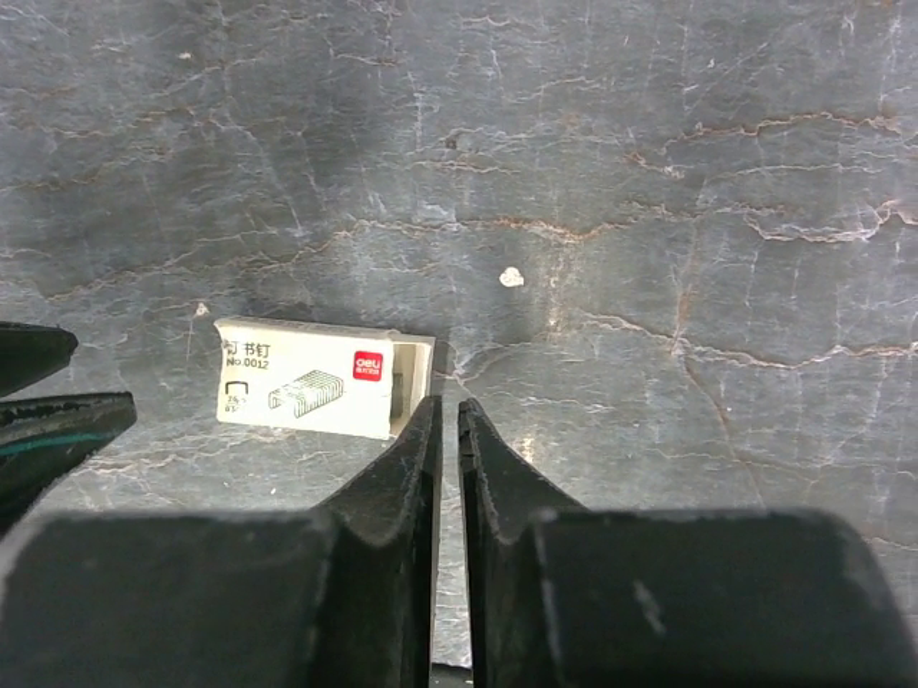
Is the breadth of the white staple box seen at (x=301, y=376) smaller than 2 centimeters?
Nope.
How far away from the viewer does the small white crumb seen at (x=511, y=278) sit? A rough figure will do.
Approximately 17 centimeters.
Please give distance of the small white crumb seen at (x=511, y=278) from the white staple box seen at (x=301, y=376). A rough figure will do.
About 7 centimeters.
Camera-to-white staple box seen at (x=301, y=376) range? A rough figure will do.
Around 17 centimeters.
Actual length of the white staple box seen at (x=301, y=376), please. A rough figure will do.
Roughly 6 centimeters at its longest.
